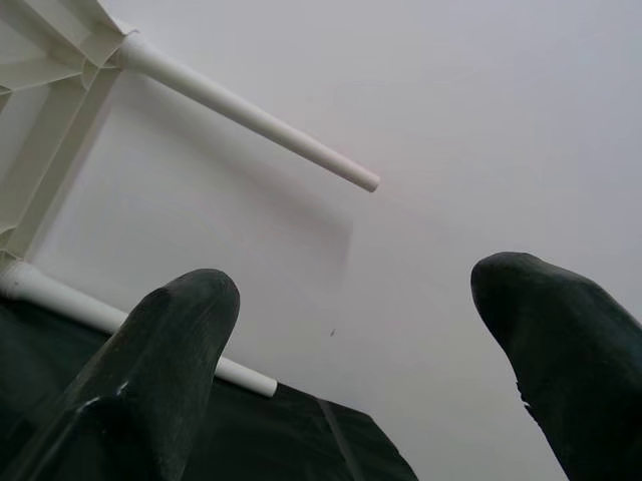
**Quick one: depth of pixel (245, 109)? Report lengths in metres.**
It's about 0.481 meters away.

**What is the depth separation between pixel (531, 322) and pixel (180, 99), the farther of the two? Report lengths in metres.**
by 0.423 meters

**Which has more distance from the camera: pixel (145, 126) or pixel (586, 378)?**
The farther one is pixel (145, 126).

